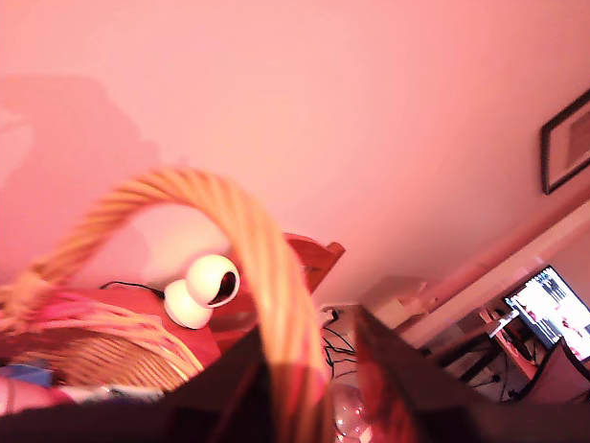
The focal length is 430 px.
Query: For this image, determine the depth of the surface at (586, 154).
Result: 1453mm
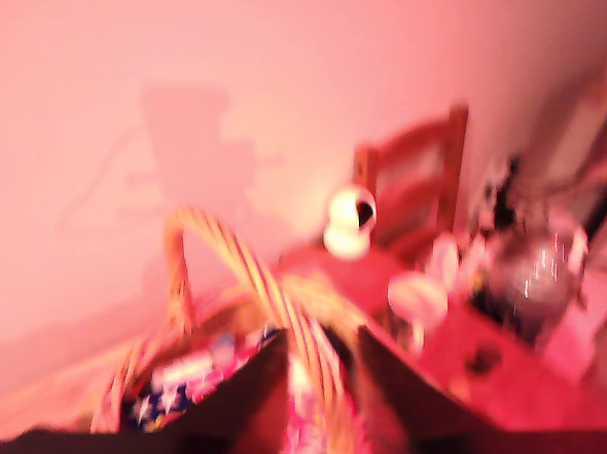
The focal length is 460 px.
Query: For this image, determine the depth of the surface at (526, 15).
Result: 1024mm
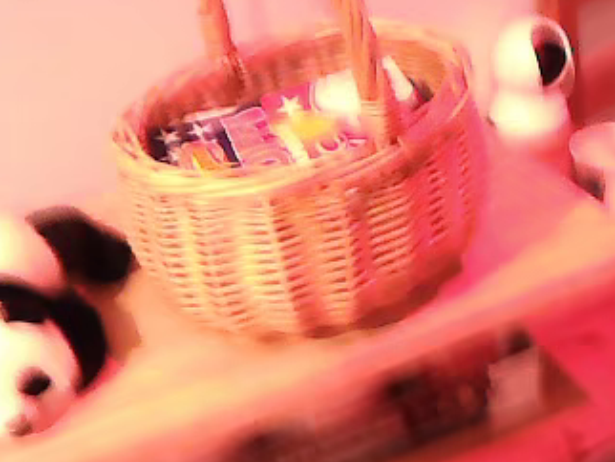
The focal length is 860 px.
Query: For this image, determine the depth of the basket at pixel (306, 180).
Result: 424mm
